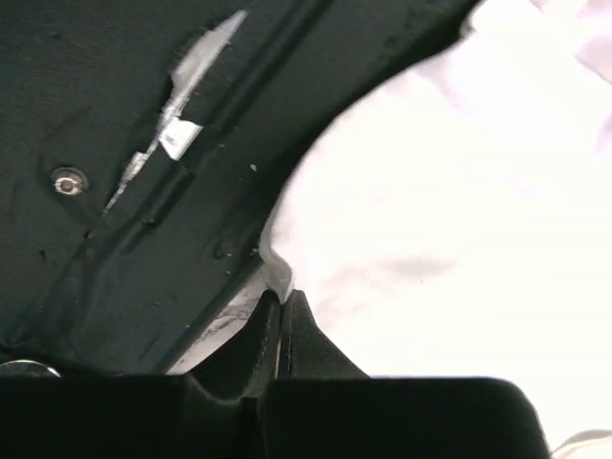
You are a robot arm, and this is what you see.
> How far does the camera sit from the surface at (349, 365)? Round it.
It's about 0.08 m away.
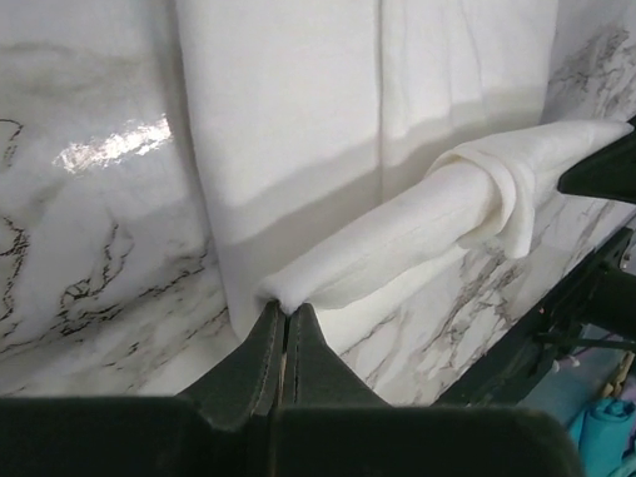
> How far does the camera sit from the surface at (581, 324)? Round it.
It's about 0.52 m away.
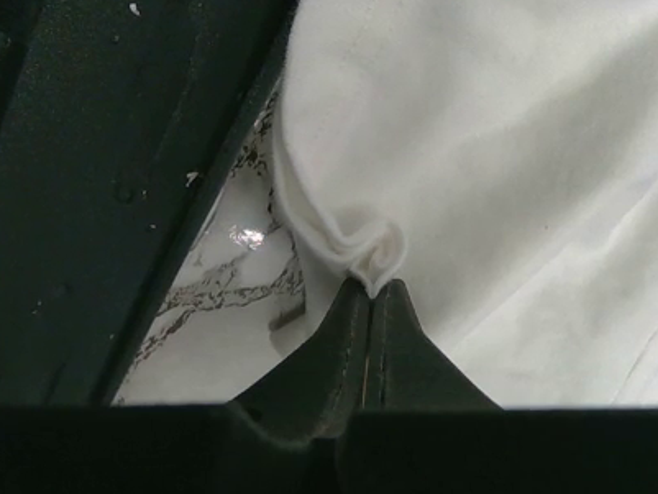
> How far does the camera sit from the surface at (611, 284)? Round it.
It's about 0.17 m away.
